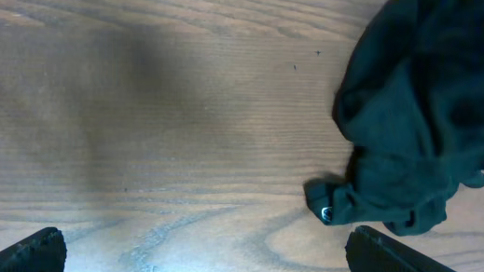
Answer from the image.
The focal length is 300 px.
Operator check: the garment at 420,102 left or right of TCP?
right
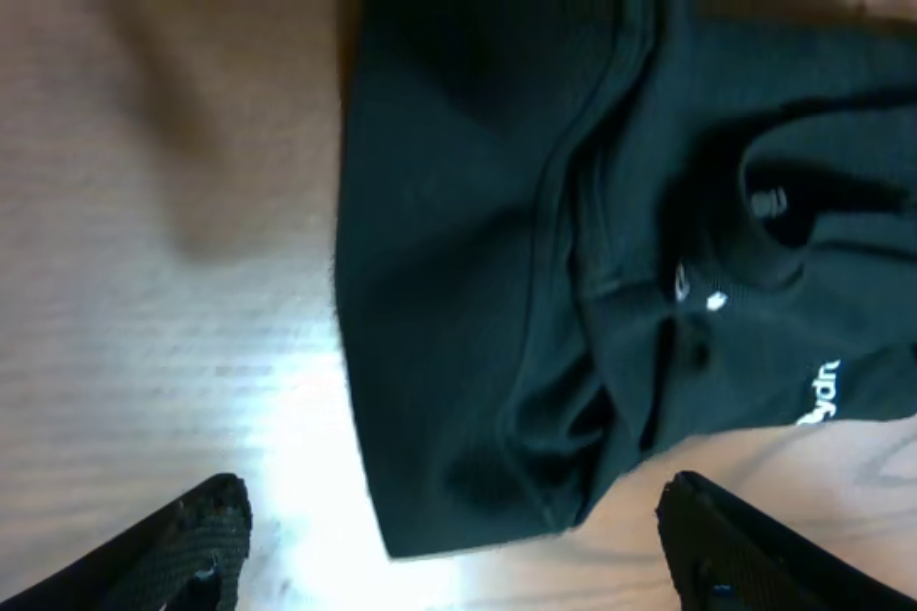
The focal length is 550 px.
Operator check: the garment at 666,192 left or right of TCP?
right
